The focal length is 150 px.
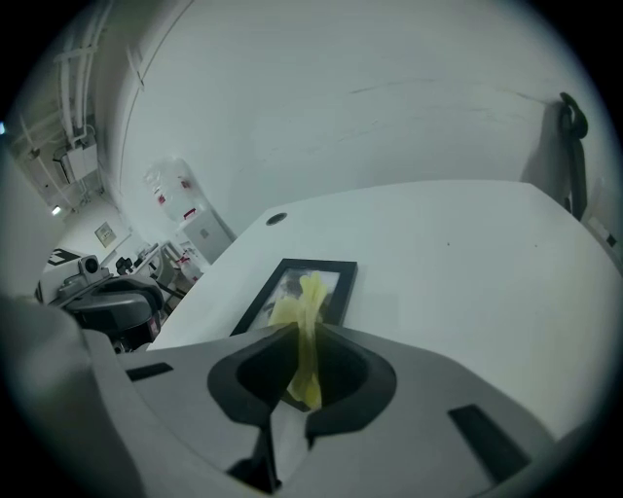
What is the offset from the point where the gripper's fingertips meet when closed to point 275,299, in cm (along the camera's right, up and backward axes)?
(-3.6, -1.1, -6.9)

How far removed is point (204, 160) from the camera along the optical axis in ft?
2.354

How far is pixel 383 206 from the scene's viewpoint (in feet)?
0.908

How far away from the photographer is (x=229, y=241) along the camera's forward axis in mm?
1119

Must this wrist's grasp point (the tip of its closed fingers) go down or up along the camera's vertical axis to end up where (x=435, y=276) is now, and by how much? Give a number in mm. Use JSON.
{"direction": "up", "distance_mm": 21}

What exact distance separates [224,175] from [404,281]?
991 millimetres

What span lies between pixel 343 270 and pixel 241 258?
234 millimetres

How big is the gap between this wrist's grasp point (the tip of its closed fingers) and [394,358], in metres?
0.070

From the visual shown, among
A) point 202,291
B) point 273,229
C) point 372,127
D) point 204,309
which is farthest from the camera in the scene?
point 372,127

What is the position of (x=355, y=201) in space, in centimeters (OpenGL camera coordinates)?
(10.8, 11.0, -33.1)

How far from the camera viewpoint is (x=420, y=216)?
215 millimetres

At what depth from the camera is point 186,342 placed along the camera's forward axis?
16.5 cm

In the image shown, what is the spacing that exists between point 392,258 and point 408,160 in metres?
0.531

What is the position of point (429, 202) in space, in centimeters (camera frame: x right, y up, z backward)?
(23.3, 8.9, -23.4)

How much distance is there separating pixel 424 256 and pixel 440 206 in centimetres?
14.2

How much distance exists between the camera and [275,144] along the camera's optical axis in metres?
0.575

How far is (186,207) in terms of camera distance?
85.4 centimetres

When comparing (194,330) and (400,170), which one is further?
(400,170)

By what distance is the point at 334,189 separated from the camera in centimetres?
63.7

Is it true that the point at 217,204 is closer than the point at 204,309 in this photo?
No

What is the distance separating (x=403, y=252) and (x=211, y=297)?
32.4 centimetres

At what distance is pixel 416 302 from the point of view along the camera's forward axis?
0.404ft

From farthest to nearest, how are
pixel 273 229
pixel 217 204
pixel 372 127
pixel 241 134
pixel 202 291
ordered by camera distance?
pixel 217 204
pixel 241 134
pixel 372 127
pixel 273 229
pixel 202 291

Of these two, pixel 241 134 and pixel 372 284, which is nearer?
pixel 372 284

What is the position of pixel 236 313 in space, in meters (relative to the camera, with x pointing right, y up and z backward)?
(-0.107, -0.095, -0.189)

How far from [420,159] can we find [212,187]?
3.780 ft

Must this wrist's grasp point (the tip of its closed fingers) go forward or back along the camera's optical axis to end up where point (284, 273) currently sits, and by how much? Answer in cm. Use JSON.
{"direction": "forward", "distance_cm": 10.1}
